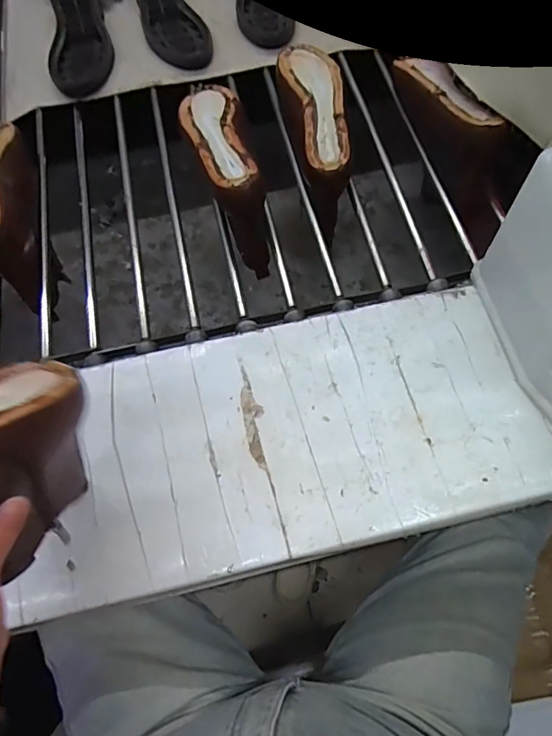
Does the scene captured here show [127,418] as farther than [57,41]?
No

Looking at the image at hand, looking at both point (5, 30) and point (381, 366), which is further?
point (5, 30)

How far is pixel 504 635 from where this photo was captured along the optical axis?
0.505 m

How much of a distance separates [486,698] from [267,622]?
718mm

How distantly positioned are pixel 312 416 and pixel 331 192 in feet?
1.129

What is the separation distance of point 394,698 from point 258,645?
28.59 inches

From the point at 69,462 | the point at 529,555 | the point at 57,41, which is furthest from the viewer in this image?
the point at 57,41

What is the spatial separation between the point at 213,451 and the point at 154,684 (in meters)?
0.227

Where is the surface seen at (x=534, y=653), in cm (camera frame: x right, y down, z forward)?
(43.9, 48.5, 73.4)

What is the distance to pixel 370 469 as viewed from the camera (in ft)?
1.393

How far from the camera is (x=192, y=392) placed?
47.5 cm

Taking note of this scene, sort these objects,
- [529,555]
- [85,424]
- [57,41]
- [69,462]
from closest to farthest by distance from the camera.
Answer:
[69,462], [85,424], [529,555], [57,41]

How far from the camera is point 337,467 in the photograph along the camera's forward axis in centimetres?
42.7

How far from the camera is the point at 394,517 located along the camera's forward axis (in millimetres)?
408

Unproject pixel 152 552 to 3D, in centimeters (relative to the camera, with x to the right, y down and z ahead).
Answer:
(-10.9, 16.5, 40.8)

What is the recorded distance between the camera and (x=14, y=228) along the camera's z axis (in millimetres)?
591

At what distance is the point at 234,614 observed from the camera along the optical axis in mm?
1061

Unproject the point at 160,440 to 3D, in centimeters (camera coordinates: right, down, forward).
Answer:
(-11.2, 7.2, 45.5)

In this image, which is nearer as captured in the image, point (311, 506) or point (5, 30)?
point (311, 506)

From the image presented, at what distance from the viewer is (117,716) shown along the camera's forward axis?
1.389ft

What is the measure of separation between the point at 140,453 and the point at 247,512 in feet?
0.395

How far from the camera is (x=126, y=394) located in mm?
482

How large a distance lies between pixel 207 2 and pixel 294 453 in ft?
2.593
